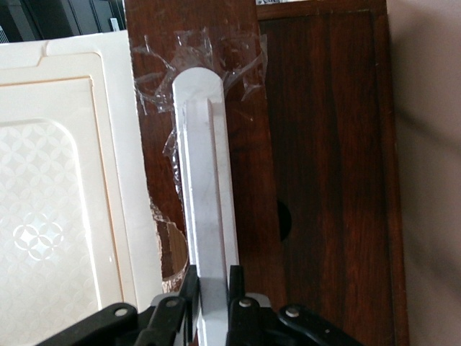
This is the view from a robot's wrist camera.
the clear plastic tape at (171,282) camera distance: 0.190 m
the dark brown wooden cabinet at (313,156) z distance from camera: 0.229 m
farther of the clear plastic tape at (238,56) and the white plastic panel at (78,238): The white plastic panel
